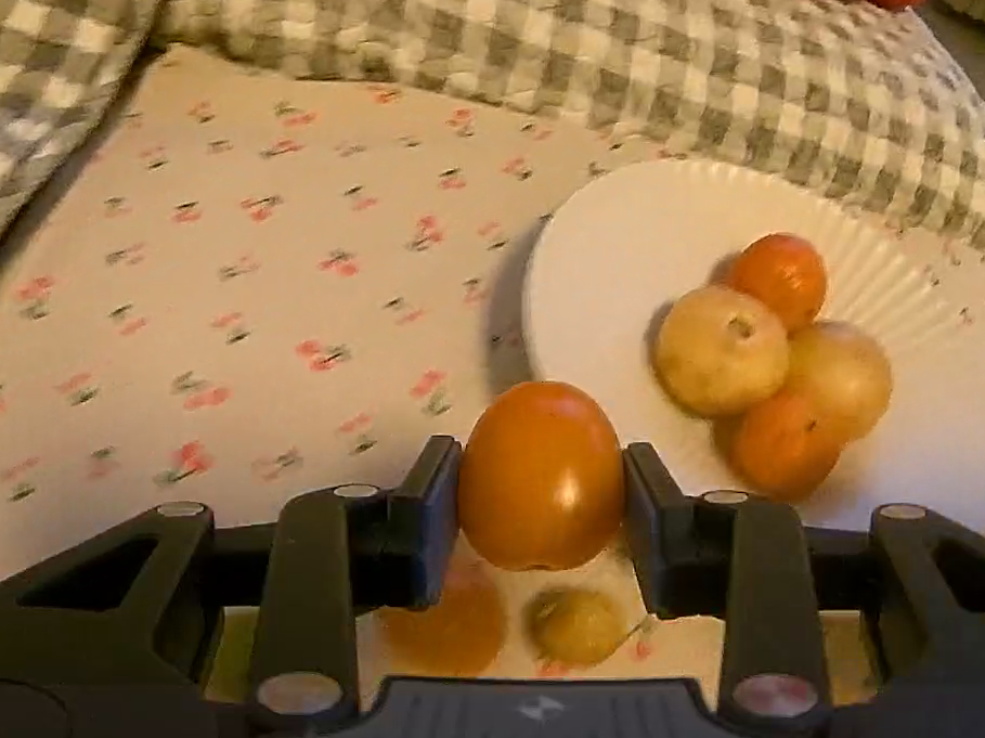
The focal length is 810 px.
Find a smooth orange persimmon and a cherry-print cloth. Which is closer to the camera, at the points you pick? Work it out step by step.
Smooth orange persimmon: pixel (540, 473), depth ≈ 13.3 cm
Cherry-print cloth: pixel (237, 270), depth ≈ 29.6 cm
Depths: 13.3 < 29.6
Answer: smooth orange persimmon
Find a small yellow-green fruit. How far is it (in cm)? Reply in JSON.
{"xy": [578, 624], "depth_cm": 22.1}
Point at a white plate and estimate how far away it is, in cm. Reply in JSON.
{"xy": [595, 246], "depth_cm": 31.1}
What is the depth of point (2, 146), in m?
0.25
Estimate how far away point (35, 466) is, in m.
0.22
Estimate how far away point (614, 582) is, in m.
0.26
